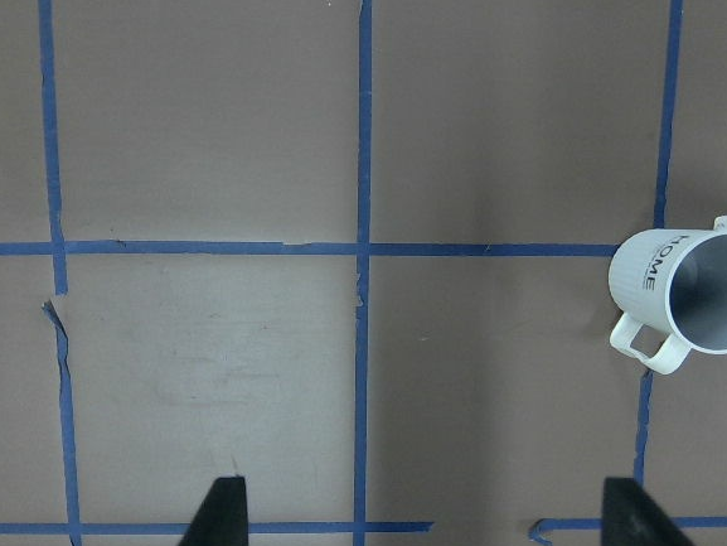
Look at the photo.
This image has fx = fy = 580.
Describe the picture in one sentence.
A white mug with dark lettering lies on its side at the right of a grayish-brown surface marked with a grid of blue tape, with two dark gripper fingers at the bottom edge.

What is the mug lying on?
The mug is lying on a flat surface marked with blue tape lines.

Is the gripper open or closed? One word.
Open

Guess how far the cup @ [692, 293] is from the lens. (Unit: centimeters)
About 46.5 cm.

